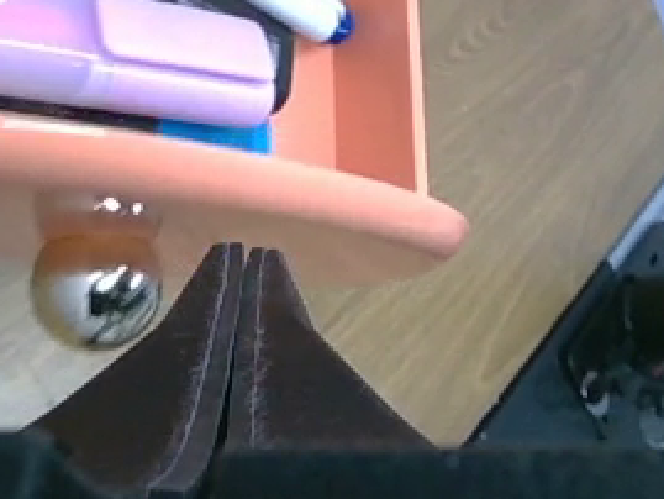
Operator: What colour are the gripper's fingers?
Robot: Dark brown
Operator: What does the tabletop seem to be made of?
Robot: Wood or wood-look laminate
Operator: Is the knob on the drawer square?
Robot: No, it's round
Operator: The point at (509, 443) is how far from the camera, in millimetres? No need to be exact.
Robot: That's 600 millimetres.
